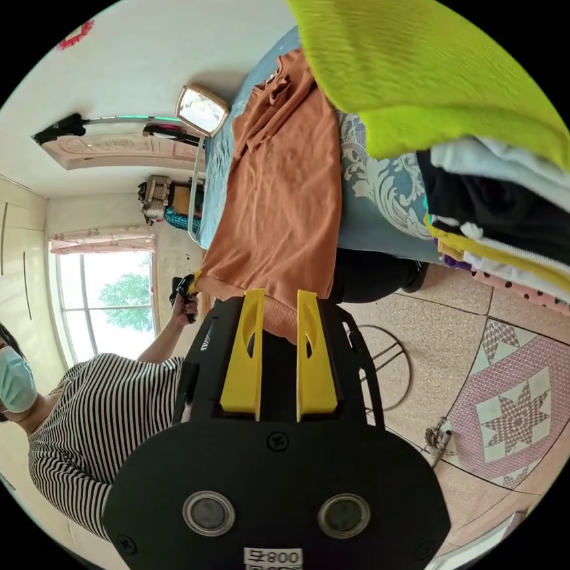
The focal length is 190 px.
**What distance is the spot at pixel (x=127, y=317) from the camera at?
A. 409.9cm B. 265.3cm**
B.

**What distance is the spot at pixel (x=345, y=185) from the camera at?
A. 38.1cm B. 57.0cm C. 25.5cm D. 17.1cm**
C.

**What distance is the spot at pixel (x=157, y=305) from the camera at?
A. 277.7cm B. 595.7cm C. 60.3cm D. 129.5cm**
A.

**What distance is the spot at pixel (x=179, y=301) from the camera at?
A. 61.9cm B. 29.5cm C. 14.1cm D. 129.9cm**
A.

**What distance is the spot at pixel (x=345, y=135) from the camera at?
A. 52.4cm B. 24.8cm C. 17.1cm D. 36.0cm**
B.

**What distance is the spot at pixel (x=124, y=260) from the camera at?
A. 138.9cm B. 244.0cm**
B.

